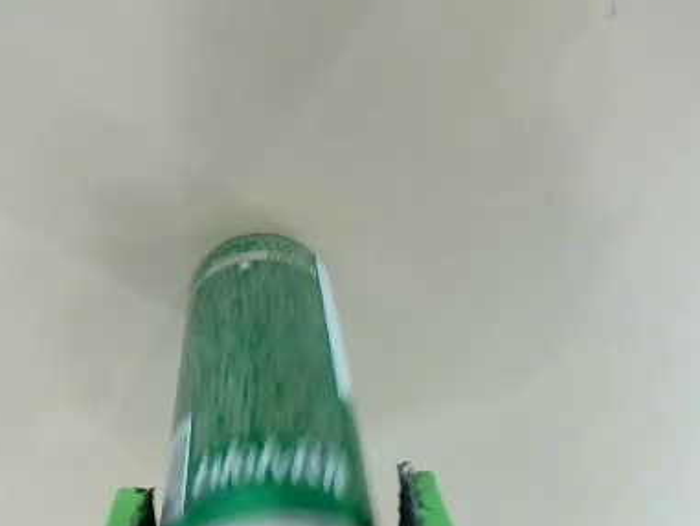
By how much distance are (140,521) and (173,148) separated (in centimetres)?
12.8

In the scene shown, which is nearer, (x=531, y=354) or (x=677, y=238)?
(x=677, y=238)

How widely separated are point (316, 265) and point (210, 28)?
8.9 cm

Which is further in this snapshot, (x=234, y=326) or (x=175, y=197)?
(x=175, y=197)

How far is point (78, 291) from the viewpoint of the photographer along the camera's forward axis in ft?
0.77

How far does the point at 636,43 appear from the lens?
21.4 cm

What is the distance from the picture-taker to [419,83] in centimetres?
21.4

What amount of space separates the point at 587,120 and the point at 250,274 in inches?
5.19

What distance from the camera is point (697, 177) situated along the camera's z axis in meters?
0.24

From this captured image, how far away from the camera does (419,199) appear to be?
23.6 centimetres

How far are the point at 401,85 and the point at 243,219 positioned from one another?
0.235 feet

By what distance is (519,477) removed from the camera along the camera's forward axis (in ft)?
1.06

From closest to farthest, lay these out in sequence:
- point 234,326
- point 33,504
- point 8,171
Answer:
point 234,326 < point 8,171 < point 33,504

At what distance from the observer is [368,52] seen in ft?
0.68

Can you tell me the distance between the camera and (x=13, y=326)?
23.8 cm

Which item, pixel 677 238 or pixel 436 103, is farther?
pixel 677 238

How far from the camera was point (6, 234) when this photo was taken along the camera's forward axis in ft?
0.72

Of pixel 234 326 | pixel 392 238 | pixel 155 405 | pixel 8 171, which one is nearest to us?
pixel 234 326

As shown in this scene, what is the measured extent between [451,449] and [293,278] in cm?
14.5

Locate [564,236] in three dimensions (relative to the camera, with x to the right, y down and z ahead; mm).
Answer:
(85, -12, 252)

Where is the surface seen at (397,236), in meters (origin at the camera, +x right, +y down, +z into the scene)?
(0.018, -0.010, 0.242)

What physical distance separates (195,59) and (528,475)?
0.843 ft

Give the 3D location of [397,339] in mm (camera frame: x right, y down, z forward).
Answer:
(20, 31, 267)
